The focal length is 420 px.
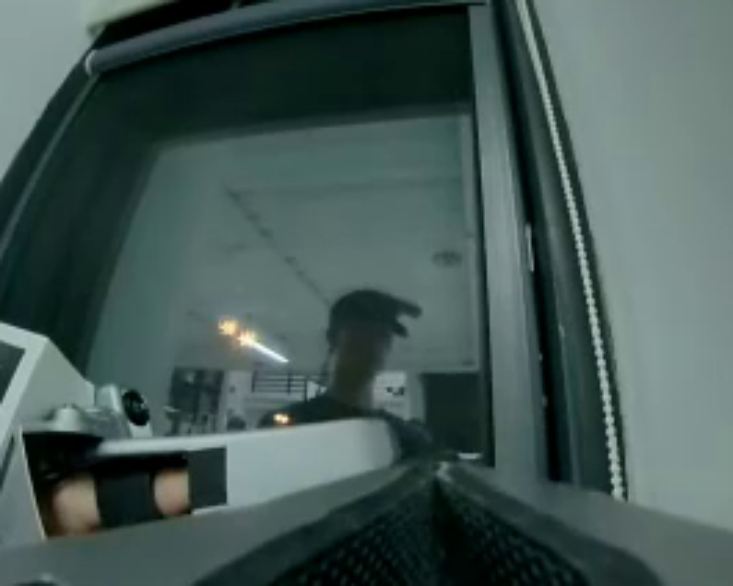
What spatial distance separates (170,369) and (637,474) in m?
0.405

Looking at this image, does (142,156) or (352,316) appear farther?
(142,156)

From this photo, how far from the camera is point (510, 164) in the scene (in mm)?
371

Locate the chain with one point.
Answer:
(576, 230)

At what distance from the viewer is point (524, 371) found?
299 millimetres

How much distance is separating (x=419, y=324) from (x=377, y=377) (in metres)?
0.057

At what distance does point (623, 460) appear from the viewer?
228mm

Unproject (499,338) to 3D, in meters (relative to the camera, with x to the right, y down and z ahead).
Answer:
(0.102, 0.037, 0.312)

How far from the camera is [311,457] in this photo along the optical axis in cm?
14.5

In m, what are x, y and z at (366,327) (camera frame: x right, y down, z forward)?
(0.000, 0.031, 0.372)

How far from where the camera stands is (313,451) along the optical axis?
0.146m

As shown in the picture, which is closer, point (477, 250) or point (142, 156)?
point (477, 250)

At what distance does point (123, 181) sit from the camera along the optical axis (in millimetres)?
528

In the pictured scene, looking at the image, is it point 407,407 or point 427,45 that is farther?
point 427,45

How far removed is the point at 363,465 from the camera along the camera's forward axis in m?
0.150

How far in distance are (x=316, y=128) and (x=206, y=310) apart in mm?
245

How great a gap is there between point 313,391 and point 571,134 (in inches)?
12.70

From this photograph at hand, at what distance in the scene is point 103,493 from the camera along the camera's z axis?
5.08 inches
